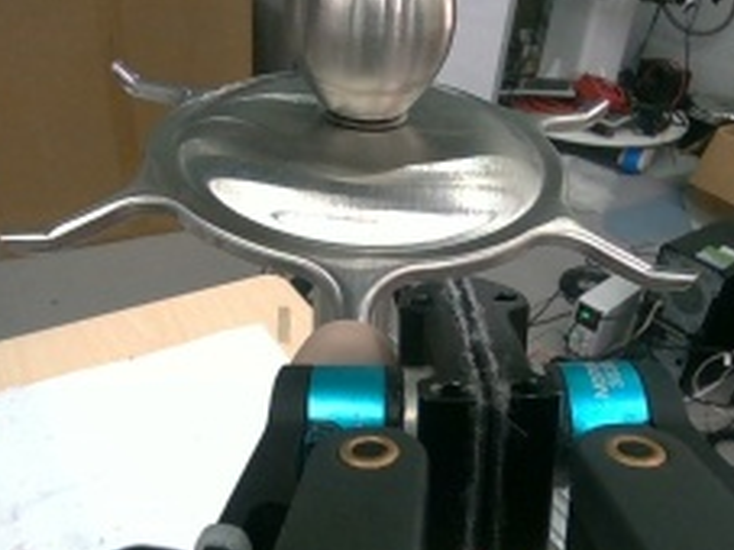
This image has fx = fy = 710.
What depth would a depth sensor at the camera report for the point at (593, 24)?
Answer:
2.68 m
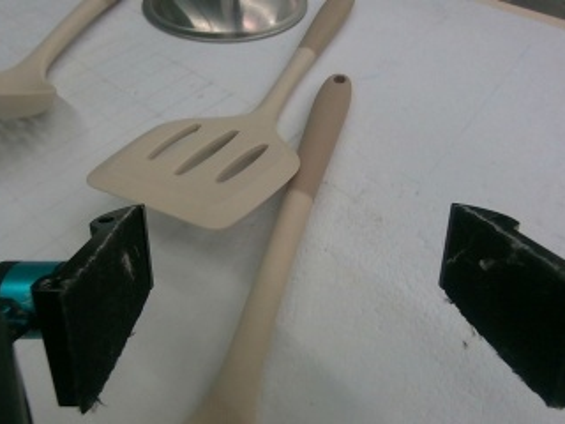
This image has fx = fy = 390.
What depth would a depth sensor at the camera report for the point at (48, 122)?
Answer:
0.23 m
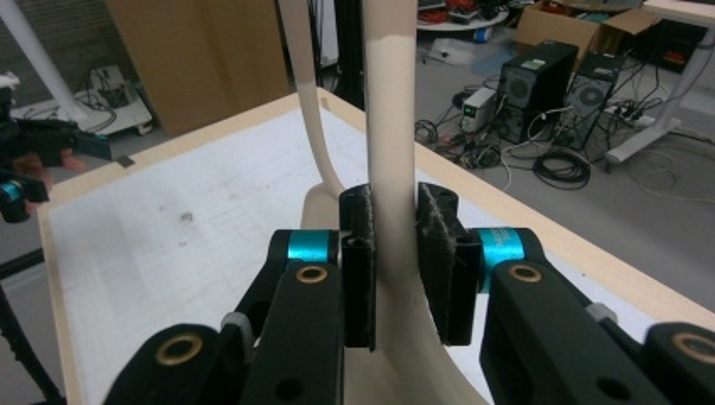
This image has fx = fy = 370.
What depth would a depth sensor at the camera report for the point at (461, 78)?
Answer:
2.29 m
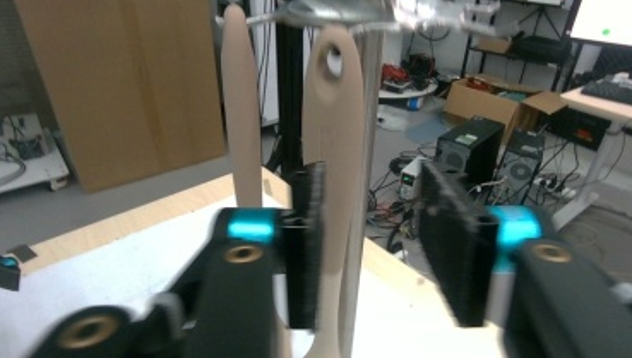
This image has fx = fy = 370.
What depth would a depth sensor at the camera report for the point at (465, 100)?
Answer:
2.47 m
